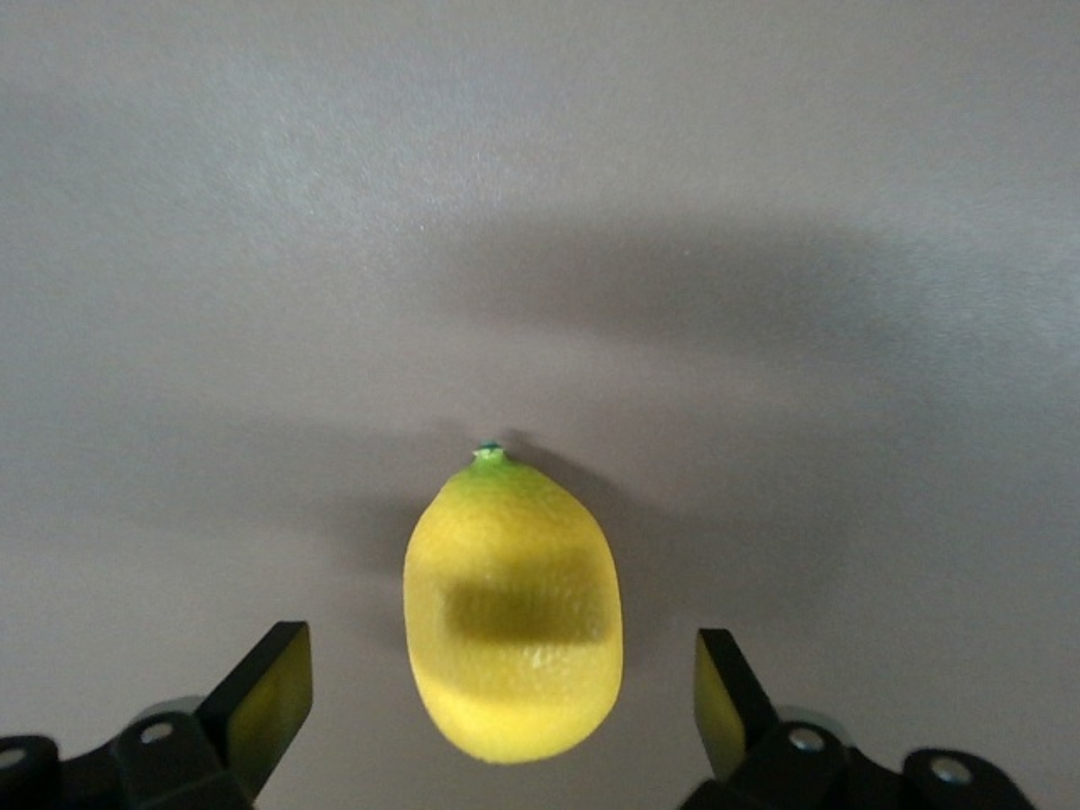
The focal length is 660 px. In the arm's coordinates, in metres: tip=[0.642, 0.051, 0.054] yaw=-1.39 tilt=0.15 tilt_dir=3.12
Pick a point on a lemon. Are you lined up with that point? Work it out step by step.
Lemon: pixel (513, 613)
Where the gripper would land: (504, 659)
Offset right in the image ≈ 0.002 m
Offset up in the image ≈ 0.013 m
Image right, in the arm's axes = (cos(yaw), sin(yaw)) = (cos(-1.39), sin(-1.39)) = (0.180, -0.984)
Image up, in the arm's axes = (-sin(yaw), cos(yaw)) = (0.984, 0.180)
Move = offset right * image right + offset up * image up = 0.002 * (0.180, -0.984) + 0.013 * (0.984, 0.180) = (0.013, 0.000) m
New position = tip + move = (0.642, 0.051) + (0.013, 0.000) = (0.655, 0.051) m
Distance to move = sqrt(0.013^2 + 0.000^2) = 0.013 m
Lined up (within 0.02 m)? 0.013 < 0.02, so yes
